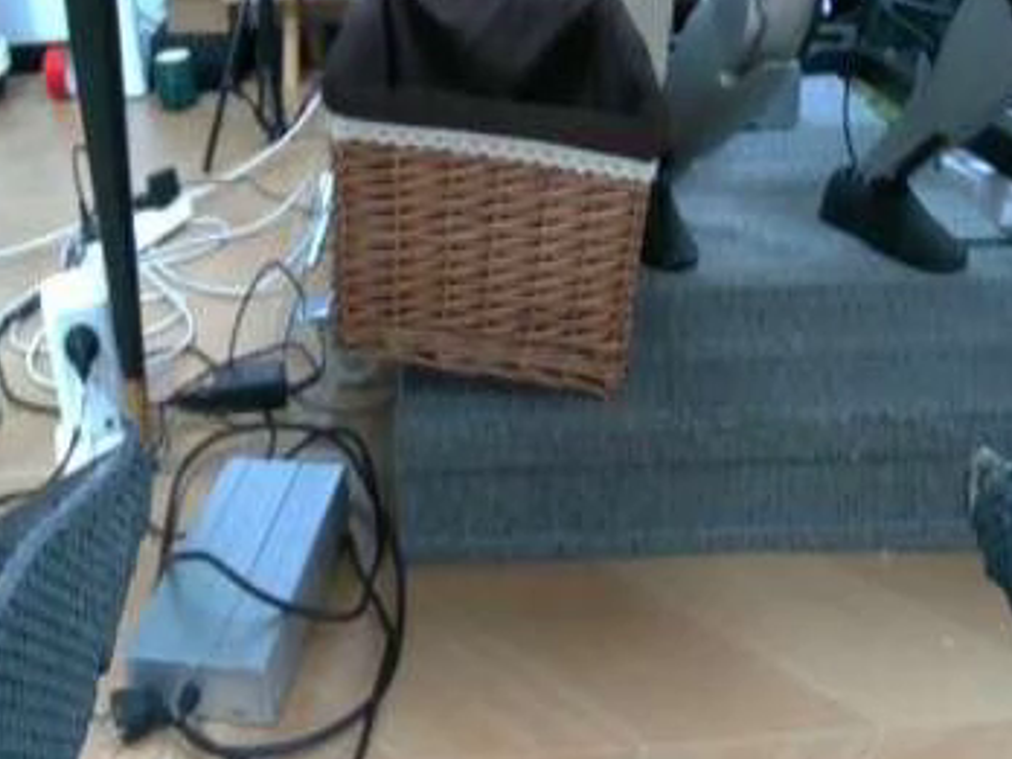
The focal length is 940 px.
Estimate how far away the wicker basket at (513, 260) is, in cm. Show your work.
Actual size ≈ 28.6 cm
Opposite edges: (339, 235), (636, 278)
Apparent size = √((636 - 339)² + (278 - 235)²) = 300 px
Depth = focal length × actual size / apparent size = 940 × 28.6 / 300 = 89.6 cm
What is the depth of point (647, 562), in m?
0.95
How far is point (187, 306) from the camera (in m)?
1.43
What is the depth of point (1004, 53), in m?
1.01
